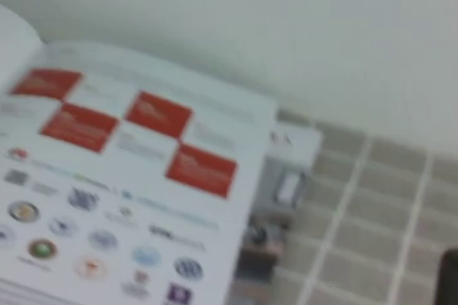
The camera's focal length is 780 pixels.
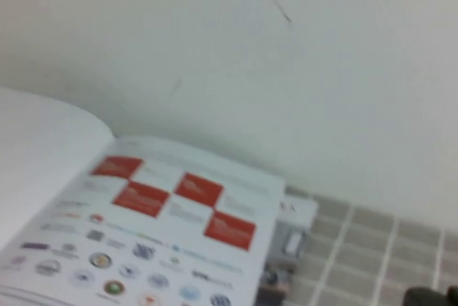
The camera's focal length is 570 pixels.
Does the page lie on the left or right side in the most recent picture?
Left.
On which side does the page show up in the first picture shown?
Left.
